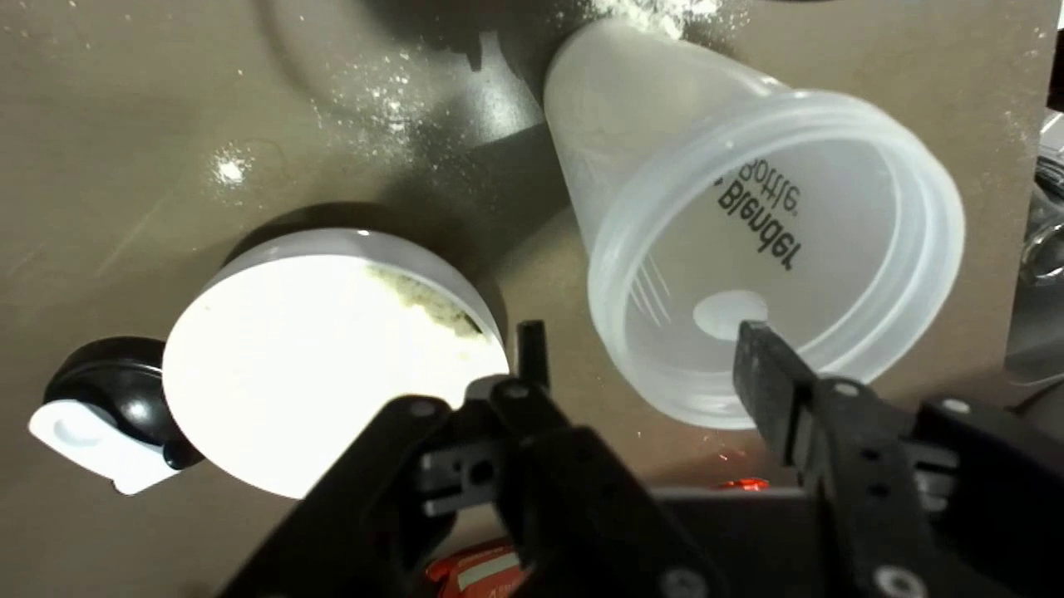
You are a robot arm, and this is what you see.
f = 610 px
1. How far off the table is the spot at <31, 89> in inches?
0.0 inches
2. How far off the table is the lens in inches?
11.8 inches
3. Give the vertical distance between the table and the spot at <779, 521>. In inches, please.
9.8 inches
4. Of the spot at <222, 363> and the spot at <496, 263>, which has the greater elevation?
The spot at <222, 363>
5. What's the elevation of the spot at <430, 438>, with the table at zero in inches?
8.8 inches
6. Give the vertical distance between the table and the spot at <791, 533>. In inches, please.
9.9 inches
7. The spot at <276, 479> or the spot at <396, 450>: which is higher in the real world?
The spot at <396, 450>
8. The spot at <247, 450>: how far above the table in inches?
2.6 inches
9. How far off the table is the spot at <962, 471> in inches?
9.3 inches
